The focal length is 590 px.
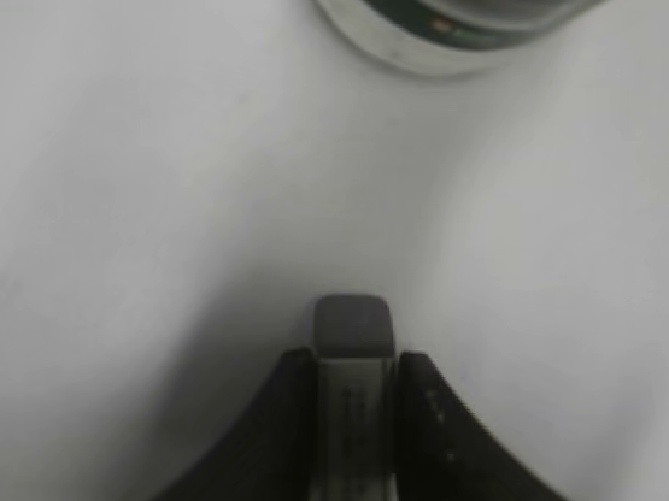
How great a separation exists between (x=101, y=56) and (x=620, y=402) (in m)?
0.12

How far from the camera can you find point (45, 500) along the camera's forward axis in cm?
10.9

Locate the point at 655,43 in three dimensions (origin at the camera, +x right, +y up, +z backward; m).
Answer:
(0.067, 0.043, -0.123)

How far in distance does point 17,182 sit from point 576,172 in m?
0.11

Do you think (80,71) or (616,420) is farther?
(616,420)

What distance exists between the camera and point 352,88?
11.3 cm

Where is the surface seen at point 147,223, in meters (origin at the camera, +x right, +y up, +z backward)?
(-0.034, 0.005, -0.109)

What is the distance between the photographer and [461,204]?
4.66 inches

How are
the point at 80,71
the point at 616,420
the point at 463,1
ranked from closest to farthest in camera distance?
the point at 463,1 < the point at 80,71 < the point at 616,420

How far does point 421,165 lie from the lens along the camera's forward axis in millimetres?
116

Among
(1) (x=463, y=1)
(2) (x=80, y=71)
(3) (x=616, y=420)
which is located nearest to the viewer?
(1) (x=463, y=1)

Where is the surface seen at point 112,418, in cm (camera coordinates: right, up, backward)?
(-4.1, -3.1, -11.0)

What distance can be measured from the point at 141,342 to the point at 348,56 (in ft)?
0.22

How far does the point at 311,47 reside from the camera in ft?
0.36

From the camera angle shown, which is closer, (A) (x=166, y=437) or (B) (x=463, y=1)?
(B) (x=463, y=1)

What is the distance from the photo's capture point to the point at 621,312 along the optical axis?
126 millimetres

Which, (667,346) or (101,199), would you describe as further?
(667,346)

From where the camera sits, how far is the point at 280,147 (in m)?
0.11

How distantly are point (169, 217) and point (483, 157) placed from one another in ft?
0.20

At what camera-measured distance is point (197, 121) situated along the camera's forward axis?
10.9cm

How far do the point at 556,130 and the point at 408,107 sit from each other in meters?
0.03

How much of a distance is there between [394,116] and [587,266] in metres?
0.05

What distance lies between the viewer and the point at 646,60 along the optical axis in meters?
0.12
